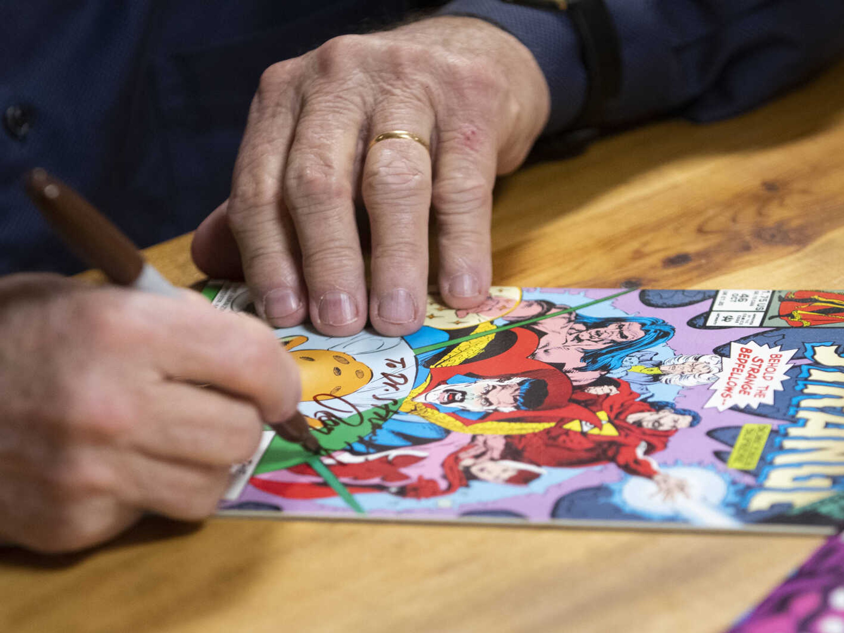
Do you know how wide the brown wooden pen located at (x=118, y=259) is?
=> Maybe 0.012 m.
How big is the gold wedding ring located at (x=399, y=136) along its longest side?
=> About 0.023 m, I think.
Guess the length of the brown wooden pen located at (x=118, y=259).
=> Around 0.116 m, longest side.
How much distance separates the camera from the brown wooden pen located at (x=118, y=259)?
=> I'd estimate 0.368 m.
